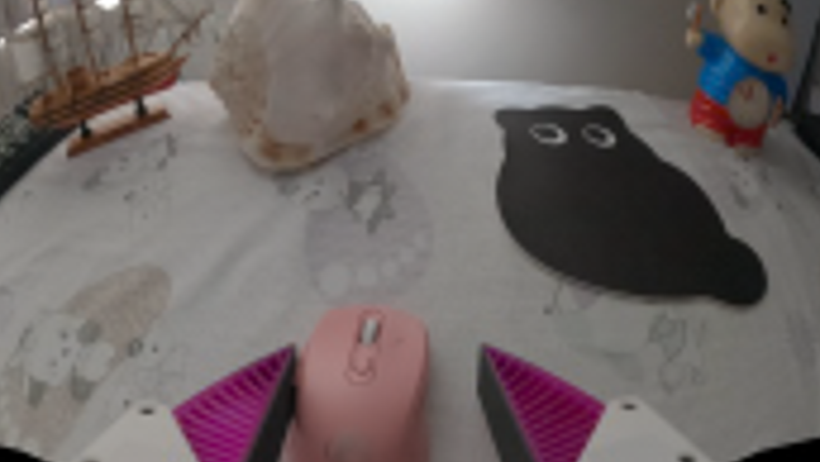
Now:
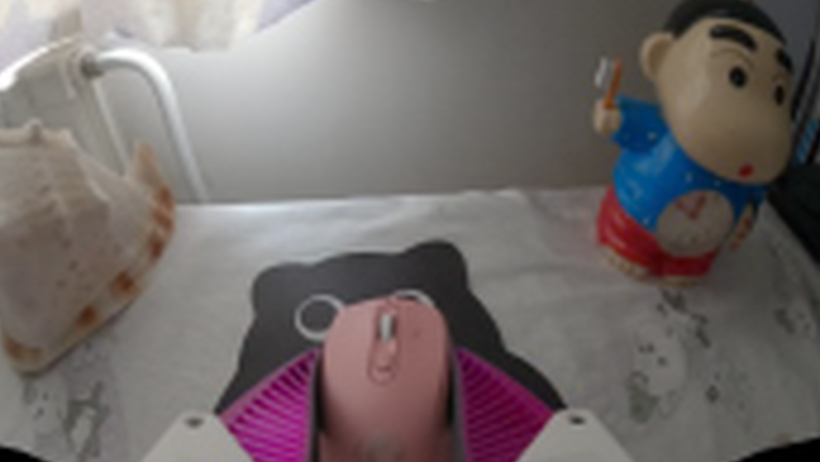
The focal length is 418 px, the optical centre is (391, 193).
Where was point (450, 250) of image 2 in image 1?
[611, 111]
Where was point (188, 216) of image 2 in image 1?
[417, 83]
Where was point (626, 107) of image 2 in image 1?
[705, 32]
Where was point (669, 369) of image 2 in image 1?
[751, 187]
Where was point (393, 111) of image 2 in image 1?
[528, 54]
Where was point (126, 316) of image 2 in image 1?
[393, 131]
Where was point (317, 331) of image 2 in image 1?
[549, 138]
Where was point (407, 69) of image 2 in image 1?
[543, 21]
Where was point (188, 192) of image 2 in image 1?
hidden
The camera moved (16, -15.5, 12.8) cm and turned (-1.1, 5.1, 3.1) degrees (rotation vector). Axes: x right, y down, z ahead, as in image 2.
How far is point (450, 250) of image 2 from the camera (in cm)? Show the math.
Same point in image 1: (611, 111)
Lens distortion: too large to triangulate
Depth by eye ≈ 30.8 cm
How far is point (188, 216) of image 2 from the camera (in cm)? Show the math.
Same point in image 1: (417, 83)
Lens distortion: too large to triangulate
Depth by eye ≈ 33.3 cm
